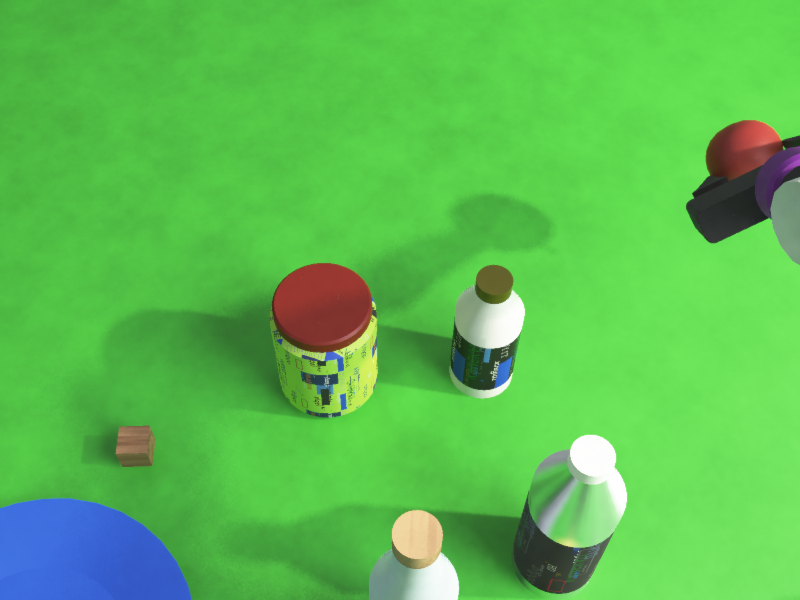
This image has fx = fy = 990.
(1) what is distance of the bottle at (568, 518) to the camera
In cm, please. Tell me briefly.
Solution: Depth: 67.6 cm.
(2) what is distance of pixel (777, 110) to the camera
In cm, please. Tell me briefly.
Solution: Depth: 110.8 cm.
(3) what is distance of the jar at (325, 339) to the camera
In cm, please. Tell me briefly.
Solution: Depth: 78.5 cm.
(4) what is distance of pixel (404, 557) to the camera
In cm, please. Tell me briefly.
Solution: Depth: 57.6 cm.
